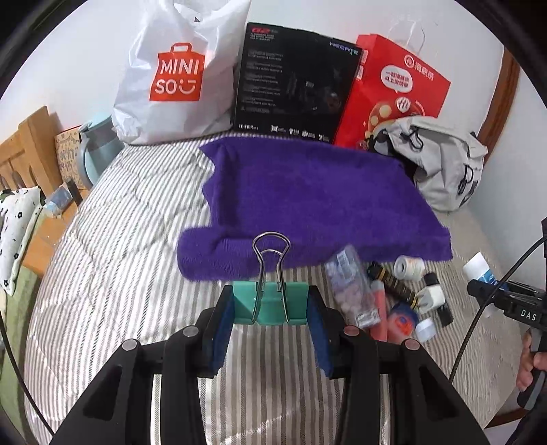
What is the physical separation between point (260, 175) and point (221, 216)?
12.1 cm

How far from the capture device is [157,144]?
1.108ft

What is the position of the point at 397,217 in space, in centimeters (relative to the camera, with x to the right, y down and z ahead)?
(20.4, -3.3, 29.1)

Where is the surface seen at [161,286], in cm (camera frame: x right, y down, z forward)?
(-10.5, 4.7, 18.0)

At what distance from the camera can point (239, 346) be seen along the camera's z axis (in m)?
0.16

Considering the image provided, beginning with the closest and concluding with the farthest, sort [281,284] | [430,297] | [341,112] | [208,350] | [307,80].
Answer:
[208,350] < [281,284] < [430,297] < [307,80] < [341,112]

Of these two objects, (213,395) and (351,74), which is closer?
(213,395)

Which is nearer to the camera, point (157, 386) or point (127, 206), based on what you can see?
point (157, 386)

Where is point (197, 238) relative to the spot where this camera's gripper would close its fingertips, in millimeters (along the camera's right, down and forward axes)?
(-61, -34, 38)

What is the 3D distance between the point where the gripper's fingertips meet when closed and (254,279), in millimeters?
73

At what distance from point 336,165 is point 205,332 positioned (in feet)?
1.12

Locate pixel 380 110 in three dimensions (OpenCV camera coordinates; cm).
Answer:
(21.6, -24.8, 31.4)

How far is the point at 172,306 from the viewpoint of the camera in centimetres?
17.0

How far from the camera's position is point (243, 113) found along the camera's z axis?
1.162 feet

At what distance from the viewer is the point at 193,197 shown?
26.0 centimetres

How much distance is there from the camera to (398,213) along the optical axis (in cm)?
29.8

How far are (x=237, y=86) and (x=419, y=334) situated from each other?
46.9 cm

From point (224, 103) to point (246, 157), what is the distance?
13.8 centimetres

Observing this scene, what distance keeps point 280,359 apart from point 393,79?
467 millimetres

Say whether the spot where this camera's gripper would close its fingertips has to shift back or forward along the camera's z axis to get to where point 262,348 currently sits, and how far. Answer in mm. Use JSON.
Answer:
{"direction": "forward", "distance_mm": 29}

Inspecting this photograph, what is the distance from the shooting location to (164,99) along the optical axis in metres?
0.25

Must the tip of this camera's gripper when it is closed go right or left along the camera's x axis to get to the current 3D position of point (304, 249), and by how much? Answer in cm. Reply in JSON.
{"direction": "right", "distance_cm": 3.2}

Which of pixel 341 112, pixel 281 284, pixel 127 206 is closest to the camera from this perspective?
pixel 281 284

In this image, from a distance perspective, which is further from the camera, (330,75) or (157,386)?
(330,75)

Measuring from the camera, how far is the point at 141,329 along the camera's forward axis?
0.15 meters

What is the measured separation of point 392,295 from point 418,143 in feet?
0.93

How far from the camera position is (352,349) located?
6.4 cm
